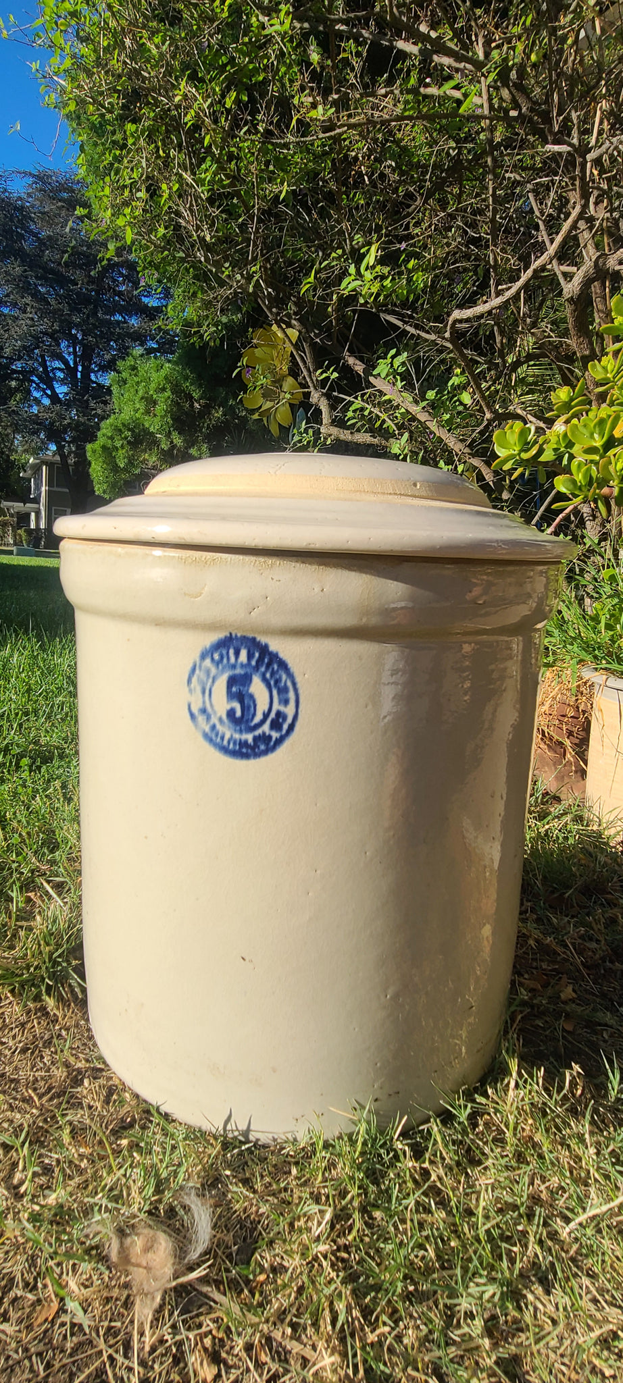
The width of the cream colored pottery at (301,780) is 29.1 cm.
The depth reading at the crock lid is 59.2 cm.
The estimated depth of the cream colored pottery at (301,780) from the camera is 61.0 cm.
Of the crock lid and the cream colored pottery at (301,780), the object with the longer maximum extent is the cream colored pottery.
